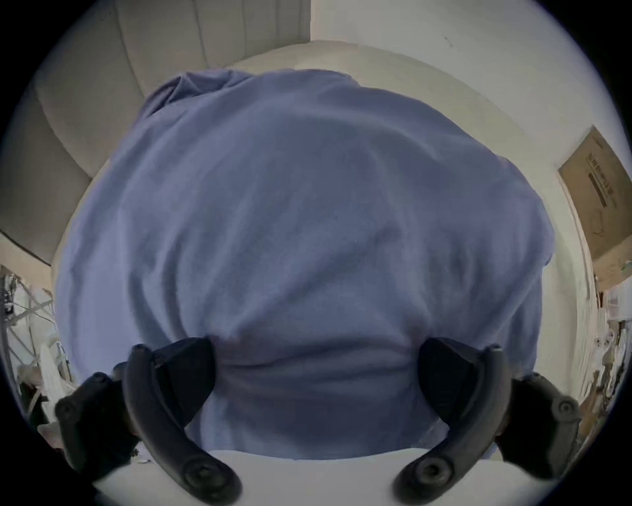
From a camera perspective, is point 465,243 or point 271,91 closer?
point 465,243

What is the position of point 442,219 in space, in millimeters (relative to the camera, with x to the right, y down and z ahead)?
(83, -22, 103)

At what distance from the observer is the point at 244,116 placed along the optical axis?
119mm

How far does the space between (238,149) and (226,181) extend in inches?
1.09

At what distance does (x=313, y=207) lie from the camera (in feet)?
0.350

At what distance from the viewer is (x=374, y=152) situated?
113mm

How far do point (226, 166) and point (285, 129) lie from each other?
0.164 ft

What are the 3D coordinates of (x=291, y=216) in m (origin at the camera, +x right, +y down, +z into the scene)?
(-0.014, -0.022, 0.106)

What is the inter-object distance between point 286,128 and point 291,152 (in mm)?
23

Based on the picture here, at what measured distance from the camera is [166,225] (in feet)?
0.342

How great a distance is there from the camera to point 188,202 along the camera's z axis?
0.348 feet

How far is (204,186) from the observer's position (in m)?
0.108

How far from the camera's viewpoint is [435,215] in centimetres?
10.4

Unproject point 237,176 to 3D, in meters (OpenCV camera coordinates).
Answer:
(-0.052, -0.050, 0.109)

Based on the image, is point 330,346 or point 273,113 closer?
point 330,346

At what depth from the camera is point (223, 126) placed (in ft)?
0.382

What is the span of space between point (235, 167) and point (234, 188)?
1.7cm

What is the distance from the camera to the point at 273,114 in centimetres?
11.8

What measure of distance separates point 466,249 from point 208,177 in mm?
183

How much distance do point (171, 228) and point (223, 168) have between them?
0.182 ft
